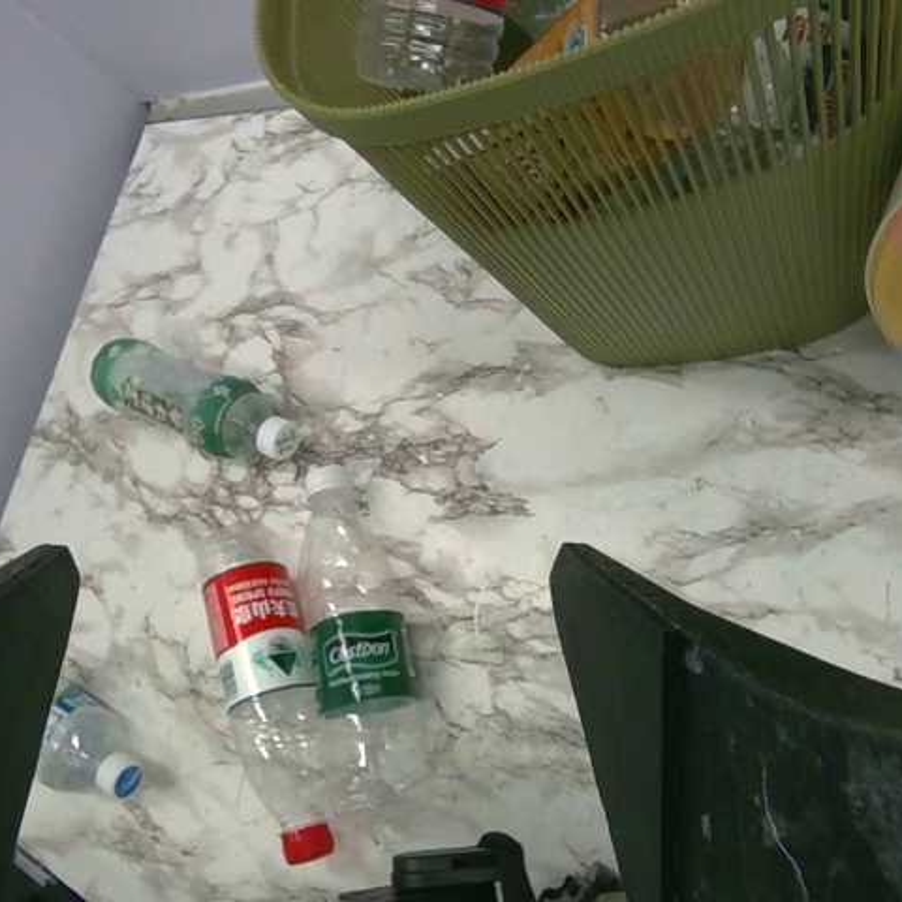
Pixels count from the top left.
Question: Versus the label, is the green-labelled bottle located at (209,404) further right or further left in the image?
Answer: Left

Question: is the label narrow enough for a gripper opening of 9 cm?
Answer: Yes

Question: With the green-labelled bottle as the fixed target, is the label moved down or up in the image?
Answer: Up

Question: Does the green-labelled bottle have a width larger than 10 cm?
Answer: No

